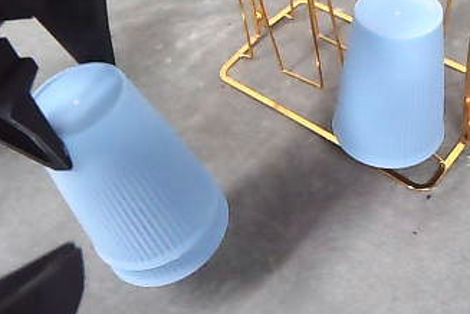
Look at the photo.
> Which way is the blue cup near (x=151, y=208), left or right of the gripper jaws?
left
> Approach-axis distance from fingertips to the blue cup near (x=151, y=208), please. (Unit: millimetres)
211
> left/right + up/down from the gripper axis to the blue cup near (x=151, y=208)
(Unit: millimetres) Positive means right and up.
(-94, -111)
